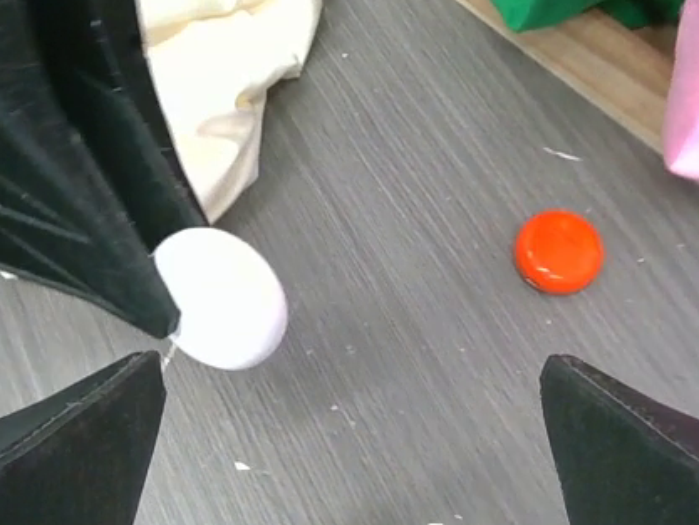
Between pixel (634, 499) and pixel (545, 262), the one that comes first in depth is pixel (634, 499).
Along the camera's viewing axis, pixel (584, 403) is 12.0 cm out.
As the crow flies, pixel (129, 133) to pixel (116, 475) is 11.9 cm.
From where the picture was taken, pixel (220, 359) is about 20.7 cm away.
The camera depth at pixel (129, 133) is 20.7 cm.
